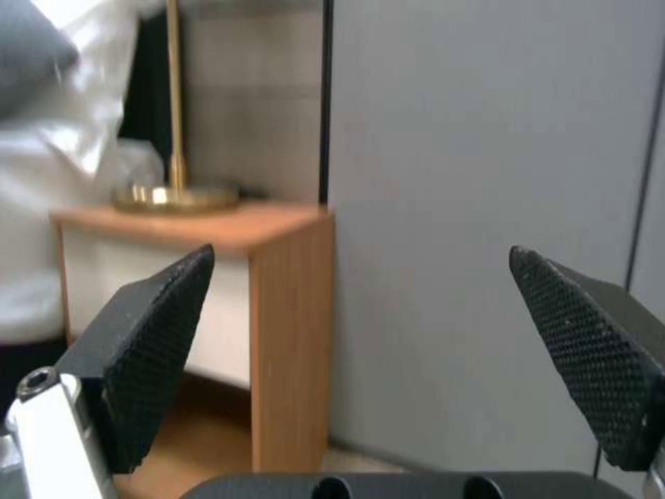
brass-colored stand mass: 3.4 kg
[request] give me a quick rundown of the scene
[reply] A wood-toned piece of furniture with a white front panel stands beside large plain gray panels, with a brass-colored stand on top of it. Crumpled whitish translucent material is at the left, and the background is a bit blurry. Two black textured gripper fingers reach in from the sides.
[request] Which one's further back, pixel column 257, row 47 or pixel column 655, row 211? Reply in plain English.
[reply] Between pixel column 257, row 47 and pixel column 655, row 211, the greater distance from the camera belongs to pixel column 257, row 47.
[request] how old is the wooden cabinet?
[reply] can't tell from the photo
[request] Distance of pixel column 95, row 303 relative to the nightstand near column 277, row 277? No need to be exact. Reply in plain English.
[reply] Measured in 3D, the distance from the nightstand near column 277, row 277 to pixel column 95, row 303 is 31 centimetres.
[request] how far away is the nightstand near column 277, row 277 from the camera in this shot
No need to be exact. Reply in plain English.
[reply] The scene depth at the nightstand near column 277, row 277 is 51 centimetres.
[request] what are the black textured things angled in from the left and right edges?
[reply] They're the gripper's fingers.
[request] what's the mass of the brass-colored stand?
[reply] 3.4 kg
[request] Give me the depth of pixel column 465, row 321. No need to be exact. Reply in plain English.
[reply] Pixel column 465, row 321 lies at roughly 66 centimetres from the camera.
